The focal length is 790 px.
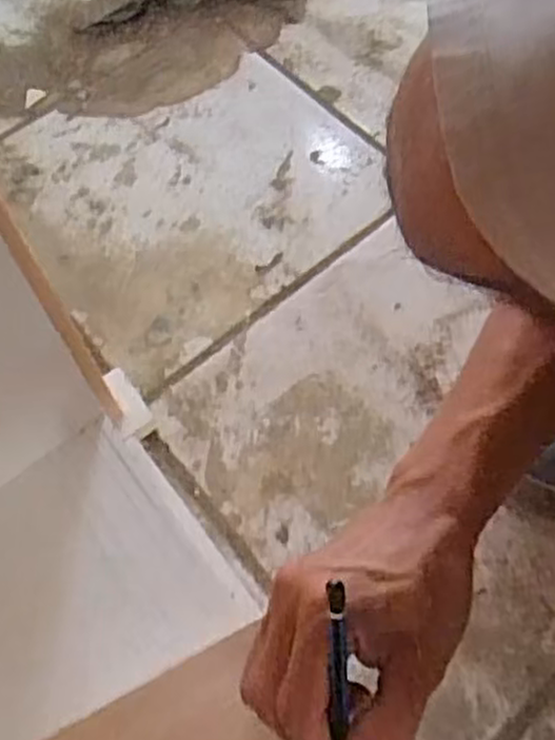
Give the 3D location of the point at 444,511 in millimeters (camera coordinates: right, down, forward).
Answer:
(77, 62, 392)

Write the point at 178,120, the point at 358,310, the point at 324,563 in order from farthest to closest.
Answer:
the point at 178,120 > the point at 358,310 > the point at 324,563

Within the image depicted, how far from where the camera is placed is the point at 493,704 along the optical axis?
0.511m

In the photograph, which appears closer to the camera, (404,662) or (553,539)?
(404,662)

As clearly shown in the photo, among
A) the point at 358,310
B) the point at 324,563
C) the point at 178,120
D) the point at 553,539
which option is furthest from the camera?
the point at 178,120

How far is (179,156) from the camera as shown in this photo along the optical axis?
26.25 inches

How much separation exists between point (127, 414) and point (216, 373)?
70 mm

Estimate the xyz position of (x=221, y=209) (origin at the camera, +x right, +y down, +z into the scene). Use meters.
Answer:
(-0.047, -0.136, 0.645)

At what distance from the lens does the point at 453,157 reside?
0.196 m

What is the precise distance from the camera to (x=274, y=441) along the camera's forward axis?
1.877ft

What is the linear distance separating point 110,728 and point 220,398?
8.99 inches

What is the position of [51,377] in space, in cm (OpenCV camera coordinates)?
(-13.5, 0.2, 46.8)

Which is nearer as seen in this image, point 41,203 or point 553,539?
point 553,539

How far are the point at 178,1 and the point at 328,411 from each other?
44.6cm

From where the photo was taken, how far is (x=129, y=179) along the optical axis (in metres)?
0.662

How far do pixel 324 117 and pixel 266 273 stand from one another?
0.551 feet

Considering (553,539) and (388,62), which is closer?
(553,539)

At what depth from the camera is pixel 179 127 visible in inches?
26.80

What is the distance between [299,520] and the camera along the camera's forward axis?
551mm

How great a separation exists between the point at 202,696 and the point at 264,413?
20.4 cm

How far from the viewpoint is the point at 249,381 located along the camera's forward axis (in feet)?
1.922

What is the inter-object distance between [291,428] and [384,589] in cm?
22.0

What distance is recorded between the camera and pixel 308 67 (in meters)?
0.698
